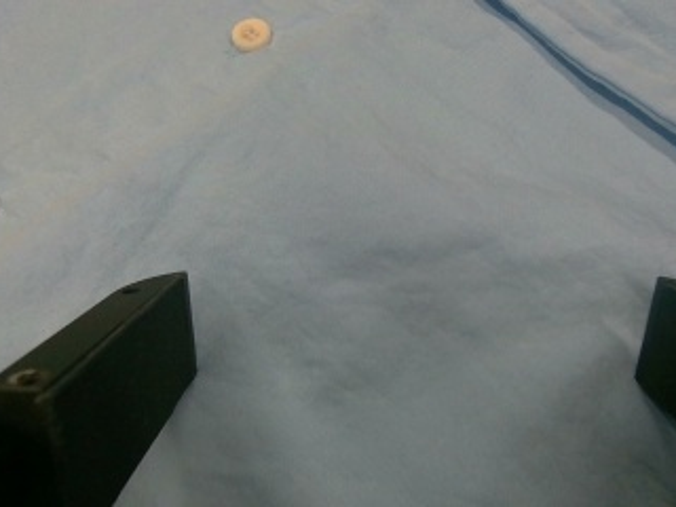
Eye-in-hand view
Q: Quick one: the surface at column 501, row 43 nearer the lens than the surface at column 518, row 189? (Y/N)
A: N
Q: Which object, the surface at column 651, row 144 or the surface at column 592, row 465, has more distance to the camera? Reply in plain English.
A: Between the surface at column 651, row 144 and the surface at column 592, row 465, the more distant from the lens is the surface at column 651, row 144.
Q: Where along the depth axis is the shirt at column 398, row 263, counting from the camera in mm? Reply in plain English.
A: From the lens, the shirt at column 398, row 263 is about 102 mm away.
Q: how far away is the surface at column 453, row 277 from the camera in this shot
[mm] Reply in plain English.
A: Seen from the camera, the surface at column 453, row 277 lies at a depth of 99 mm.
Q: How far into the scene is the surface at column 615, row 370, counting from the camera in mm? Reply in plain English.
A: The estimated depth of the surface at column 615, row 370 from the camera is 90 mm.
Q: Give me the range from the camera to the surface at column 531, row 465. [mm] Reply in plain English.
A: The distance from the camera to the surface at column 531, row 465 is 85 mm.
